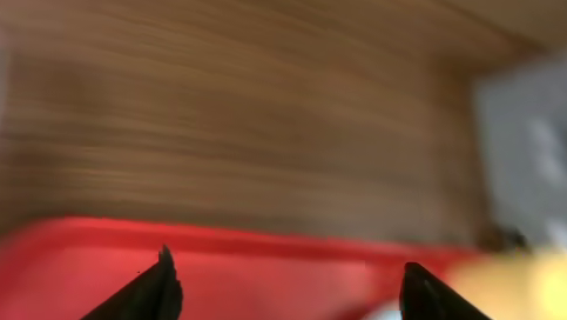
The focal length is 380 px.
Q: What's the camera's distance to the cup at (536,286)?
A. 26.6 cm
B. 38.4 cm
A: A.
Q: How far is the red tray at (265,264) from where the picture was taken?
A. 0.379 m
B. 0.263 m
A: B.
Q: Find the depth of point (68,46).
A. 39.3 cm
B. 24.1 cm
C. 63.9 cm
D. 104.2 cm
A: B.
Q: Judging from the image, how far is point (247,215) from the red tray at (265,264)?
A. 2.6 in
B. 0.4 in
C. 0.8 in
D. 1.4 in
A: D.
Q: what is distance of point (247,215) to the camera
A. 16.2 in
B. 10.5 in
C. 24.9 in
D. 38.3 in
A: B.
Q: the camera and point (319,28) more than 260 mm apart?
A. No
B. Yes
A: B.
